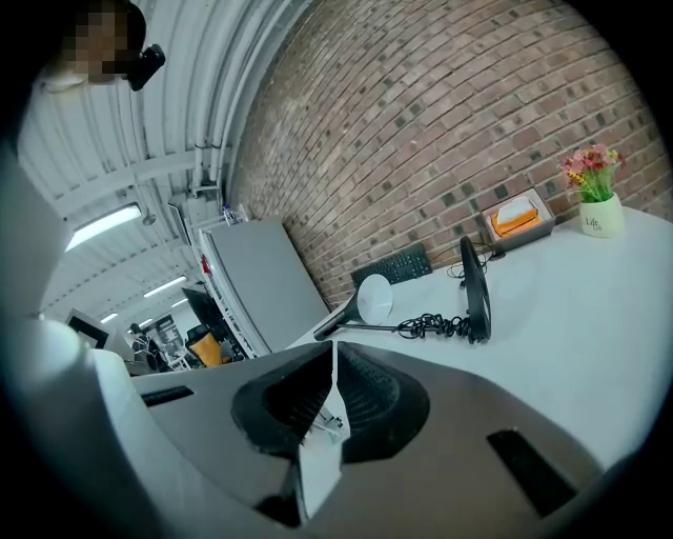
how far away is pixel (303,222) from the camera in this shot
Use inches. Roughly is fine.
Its depth is about 40 inches.
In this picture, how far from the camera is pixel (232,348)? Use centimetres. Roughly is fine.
Somewhere near 137 centimetres.
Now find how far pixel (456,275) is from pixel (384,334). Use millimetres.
300 millimetres
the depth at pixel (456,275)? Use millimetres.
431 millimetres from the camera.
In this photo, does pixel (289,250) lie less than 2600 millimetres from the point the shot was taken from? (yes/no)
Yes.
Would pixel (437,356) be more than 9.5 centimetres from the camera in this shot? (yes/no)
Yes.
